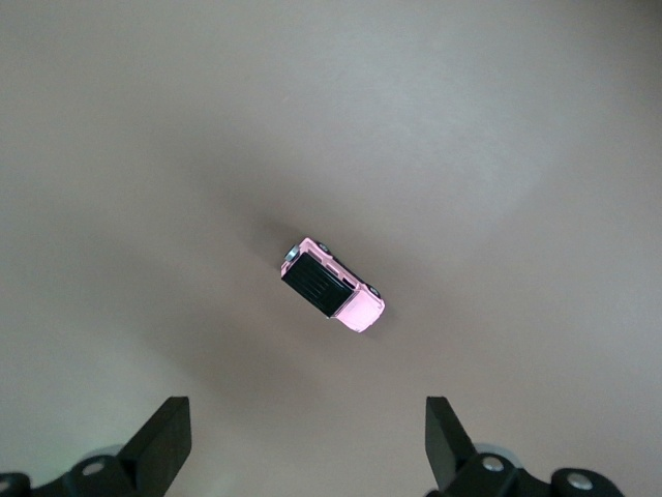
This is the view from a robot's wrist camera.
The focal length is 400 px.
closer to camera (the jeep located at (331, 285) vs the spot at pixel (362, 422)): The jeep located at (331, 285).
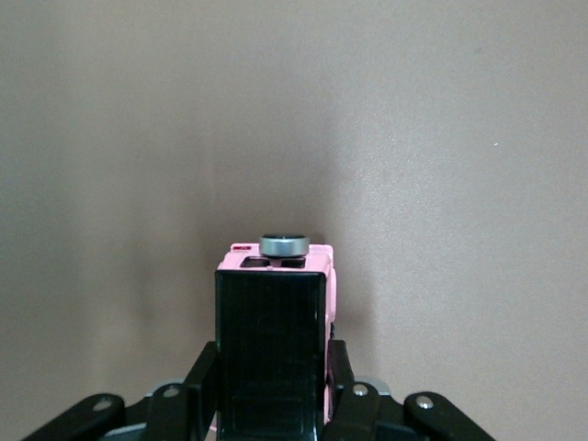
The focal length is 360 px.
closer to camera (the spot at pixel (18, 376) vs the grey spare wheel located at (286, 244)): The grey spare wheel located at (286, 244).
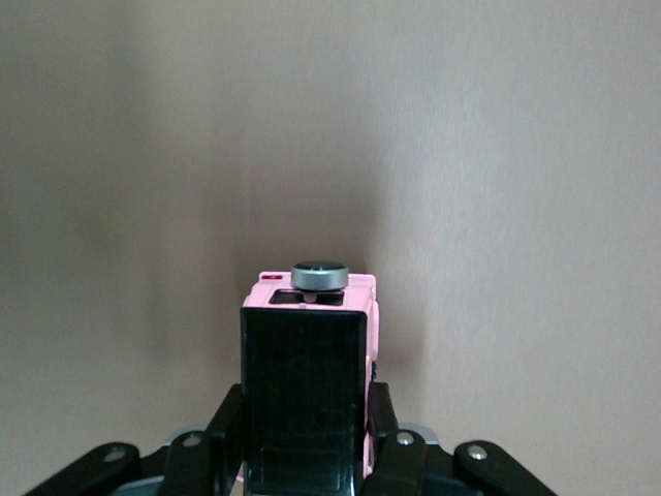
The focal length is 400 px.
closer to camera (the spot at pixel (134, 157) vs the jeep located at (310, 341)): The jeep located at (310, 341).
